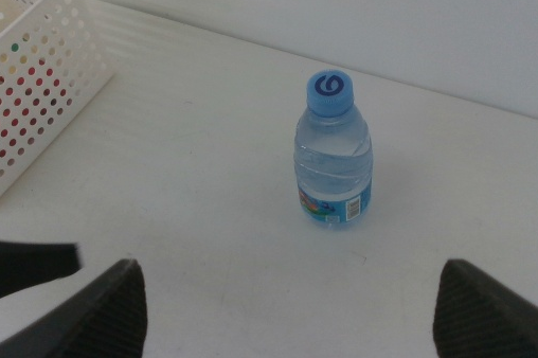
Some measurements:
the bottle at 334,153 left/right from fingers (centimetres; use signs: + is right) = 4.4
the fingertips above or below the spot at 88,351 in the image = above
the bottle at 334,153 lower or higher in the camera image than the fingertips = higher
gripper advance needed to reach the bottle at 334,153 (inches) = 9.1
